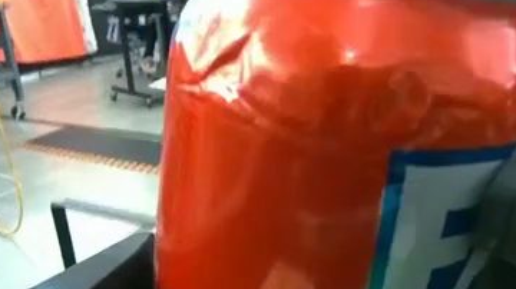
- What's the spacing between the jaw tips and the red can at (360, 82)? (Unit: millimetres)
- Close to 59 mm.
